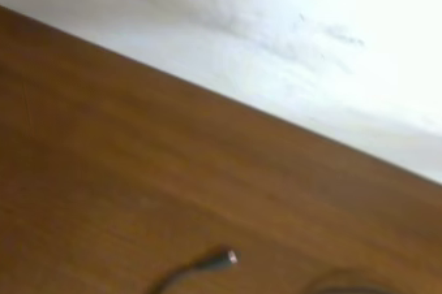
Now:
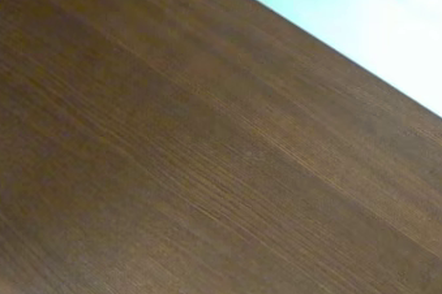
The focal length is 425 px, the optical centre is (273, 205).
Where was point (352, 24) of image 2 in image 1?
[219, 68]
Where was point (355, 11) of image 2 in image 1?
[216, 56]
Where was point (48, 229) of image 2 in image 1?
out of view
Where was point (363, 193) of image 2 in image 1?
[259, 219]
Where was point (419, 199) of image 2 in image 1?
[314, 216]
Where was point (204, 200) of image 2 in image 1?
[105, 254]
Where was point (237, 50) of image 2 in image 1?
[123, 108]
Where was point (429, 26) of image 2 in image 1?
[278, 59]
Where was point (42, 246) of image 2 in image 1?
out of view
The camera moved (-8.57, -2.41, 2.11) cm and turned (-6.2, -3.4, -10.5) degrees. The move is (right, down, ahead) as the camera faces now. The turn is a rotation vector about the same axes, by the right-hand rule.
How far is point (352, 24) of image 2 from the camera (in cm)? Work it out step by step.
Same point in image 1: (219, 68)
Lens distortion: small
With the camera's turn undone = (219, 68) rotated by (6.2, 3.4, 10.5) degrees = (274, 10)
Disparity in x = 274 - 352 = -78 px
Pixels from centre = 274 - 273 = 1 px
Depth = (focal length * move right - pixels from centre * move ahead) / disparity = (425 * (-8.57) - 1 * 2.11) / (-78) = (-3642.25 - 2.11) / (-78) = -3644.36 / (-78) = 46.7 cm
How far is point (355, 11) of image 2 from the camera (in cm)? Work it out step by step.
Same point in image 1: (216, 56)
Lens distortion: small
With the camera's turn undone = (216, 56) rotated by (6.2, 3.4, 10.5) degrees = (273, -3)
Disparity in x = 273 - 355 = -82 px
Pixels from centre = 273 - 273 = 0 px
Depth = (focal length * move right - pixels from centre * move ahead) / disparity = (425 * (-8.57) - 0 * 2.11) / (-82) = (-3642.25 - 0) / (-82) = -3642.25 / (-82) = 44.4 cm
